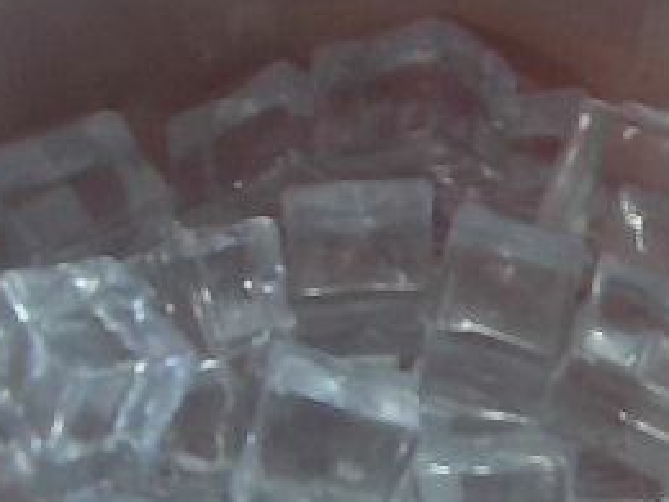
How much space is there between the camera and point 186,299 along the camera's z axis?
0.18 meters

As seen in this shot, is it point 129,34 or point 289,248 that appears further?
point 289,248

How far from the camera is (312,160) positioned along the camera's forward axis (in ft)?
0.58

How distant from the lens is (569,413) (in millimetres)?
177

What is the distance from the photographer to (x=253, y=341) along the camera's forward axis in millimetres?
176

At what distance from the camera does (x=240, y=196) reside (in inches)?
7.12

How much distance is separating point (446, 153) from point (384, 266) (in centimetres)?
1.9

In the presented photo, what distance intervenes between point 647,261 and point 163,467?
75mm

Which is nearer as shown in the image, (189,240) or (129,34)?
(129,34)

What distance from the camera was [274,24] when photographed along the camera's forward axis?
0.17 m

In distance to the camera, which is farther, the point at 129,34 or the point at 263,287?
the point at 263,287

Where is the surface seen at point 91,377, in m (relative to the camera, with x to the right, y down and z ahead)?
(-0.033, 0.017, 0.170)

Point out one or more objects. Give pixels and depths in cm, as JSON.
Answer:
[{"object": "heaped ice", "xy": [410, 397], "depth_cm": 17.5}]

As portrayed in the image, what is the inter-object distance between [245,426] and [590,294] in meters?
0.05

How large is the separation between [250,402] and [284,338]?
0.034ft

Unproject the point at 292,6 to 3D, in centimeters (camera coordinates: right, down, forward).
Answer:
(-0.6, -3.3, 16.0)

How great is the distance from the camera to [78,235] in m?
0.18

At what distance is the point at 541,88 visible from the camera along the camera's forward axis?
17.4 cm
